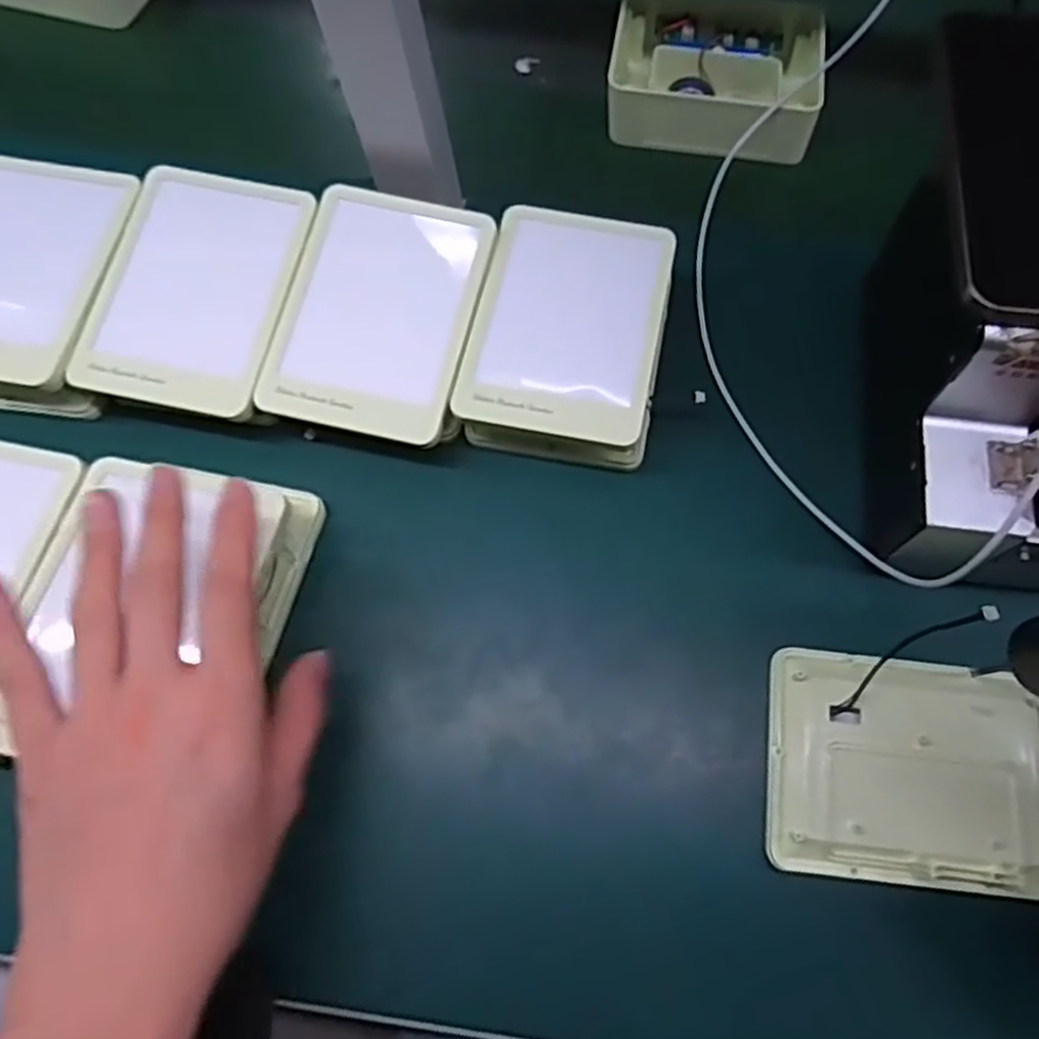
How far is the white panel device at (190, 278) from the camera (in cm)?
43.0
